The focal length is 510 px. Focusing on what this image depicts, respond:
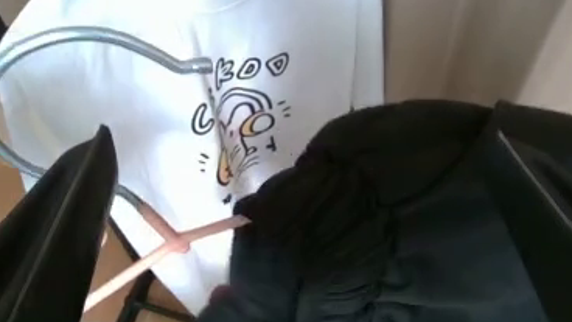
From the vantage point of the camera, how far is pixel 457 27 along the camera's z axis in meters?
0.732

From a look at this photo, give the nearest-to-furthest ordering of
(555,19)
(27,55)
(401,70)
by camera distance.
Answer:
(27,55), (555,19), (401,70)

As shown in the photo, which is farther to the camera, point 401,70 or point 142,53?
point 401,70

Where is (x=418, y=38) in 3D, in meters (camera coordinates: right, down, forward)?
(0.181, -0.168, 0.700)

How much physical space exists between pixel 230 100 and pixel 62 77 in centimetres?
22.4

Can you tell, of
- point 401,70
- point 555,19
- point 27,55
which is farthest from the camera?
point 401,70

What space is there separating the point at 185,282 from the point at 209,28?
0.453 m

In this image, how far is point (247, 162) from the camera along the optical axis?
2.546ft

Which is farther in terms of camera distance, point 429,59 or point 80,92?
point 429,59

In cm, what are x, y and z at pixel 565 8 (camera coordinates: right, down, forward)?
(31.1, -17.0, 57.2)

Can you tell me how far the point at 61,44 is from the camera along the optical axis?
16.68 inches

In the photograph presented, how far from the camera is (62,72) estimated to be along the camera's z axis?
1.456ft

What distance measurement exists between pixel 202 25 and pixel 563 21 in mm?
409

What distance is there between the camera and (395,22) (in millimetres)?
652

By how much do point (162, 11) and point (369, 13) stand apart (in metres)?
0.281

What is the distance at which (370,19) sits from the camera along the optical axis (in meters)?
0.629

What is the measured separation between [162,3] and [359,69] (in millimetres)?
332

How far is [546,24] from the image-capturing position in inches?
23.90

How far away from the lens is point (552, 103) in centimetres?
70.5

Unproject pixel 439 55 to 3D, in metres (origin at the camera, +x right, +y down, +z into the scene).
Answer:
(0.230, -0.159, 0.770)

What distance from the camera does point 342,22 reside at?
24.29 inches

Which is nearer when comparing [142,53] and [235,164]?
[142,53]

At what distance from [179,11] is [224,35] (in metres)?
0.080
